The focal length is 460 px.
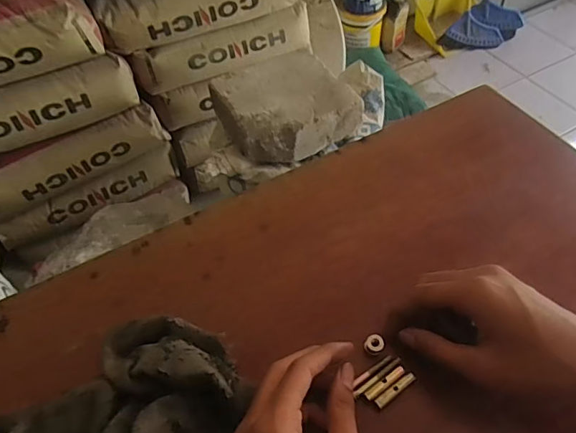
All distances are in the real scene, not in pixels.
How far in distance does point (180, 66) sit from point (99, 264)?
65.8 centimetres

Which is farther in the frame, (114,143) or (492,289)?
(114,143)

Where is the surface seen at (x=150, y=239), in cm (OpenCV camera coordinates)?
(-12.9, 2.1, 43.8)

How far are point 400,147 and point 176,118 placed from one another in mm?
708

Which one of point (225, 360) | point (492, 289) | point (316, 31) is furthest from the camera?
point (316, 31)

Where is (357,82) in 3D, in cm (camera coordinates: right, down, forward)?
(13.0, -25.2, 86.2)

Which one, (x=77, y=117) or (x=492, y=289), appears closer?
(x=492, y=289)

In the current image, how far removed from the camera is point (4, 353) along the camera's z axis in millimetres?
373

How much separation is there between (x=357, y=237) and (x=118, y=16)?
0.709m

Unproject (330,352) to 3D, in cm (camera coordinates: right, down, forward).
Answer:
(2.9, 9.2, 30.8)

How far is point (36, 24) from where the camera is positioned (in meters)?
0.771

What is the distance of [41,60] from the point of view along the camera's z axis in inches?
31.99

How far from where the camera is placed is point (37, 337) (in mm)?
382

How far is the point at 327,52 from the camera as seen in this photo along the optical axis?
4.403ft

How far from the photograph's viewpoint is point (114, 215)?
885 millimetres

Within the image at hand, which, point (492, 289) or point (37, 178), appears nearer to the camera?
point (492, 289)

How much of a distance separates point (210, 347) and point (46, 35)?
675 mm

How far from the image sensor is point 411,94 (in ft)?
5.212

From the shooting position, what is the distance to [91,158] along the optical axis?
0.992m

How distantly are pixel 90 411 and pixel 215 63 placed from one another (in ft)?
2.749

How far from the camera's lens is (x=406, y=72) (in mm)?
1796

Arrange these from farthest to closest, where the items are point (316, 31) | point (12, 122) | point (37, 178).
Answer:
point (316, 31) → point (37, 178) → point (12, 122)

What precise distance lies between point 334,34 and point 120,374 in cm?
120.6
